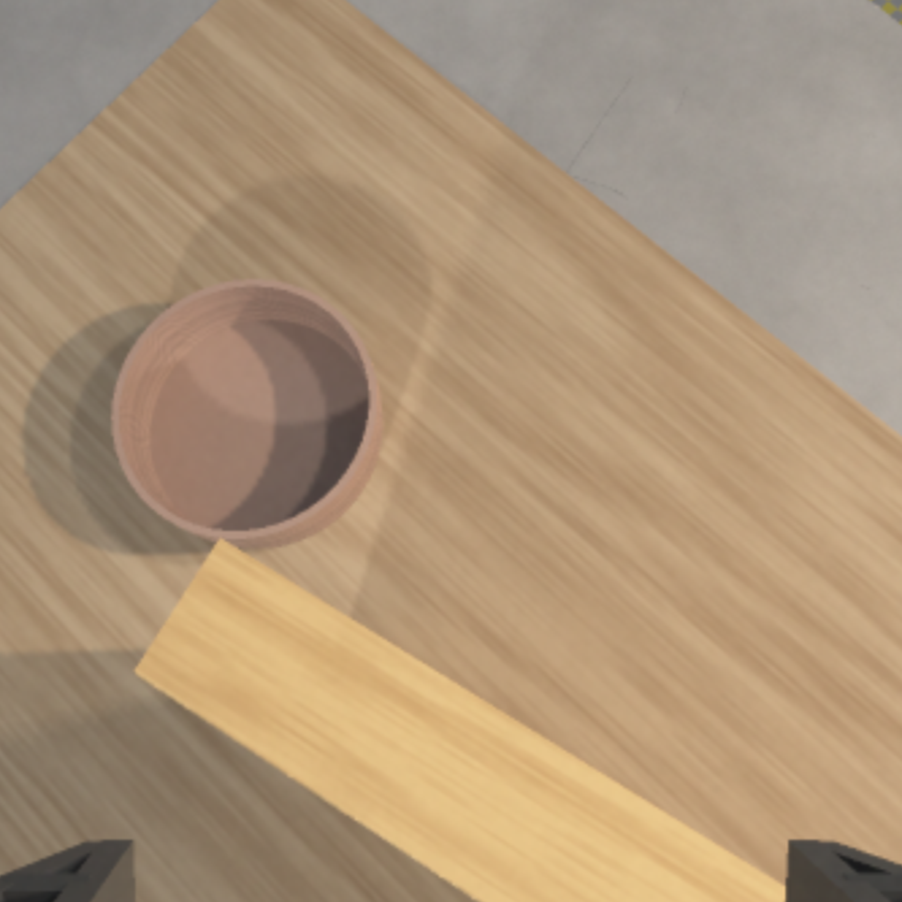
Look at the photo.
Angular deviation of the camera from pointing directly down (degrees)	16°
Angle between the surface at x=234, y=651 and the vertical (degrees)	90°
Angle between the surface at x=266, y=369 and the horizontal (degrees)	0°
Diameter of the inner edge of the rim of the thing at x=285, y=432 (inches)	3.7 inches
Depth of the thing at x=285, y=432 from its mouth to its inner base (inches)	1.2 inches
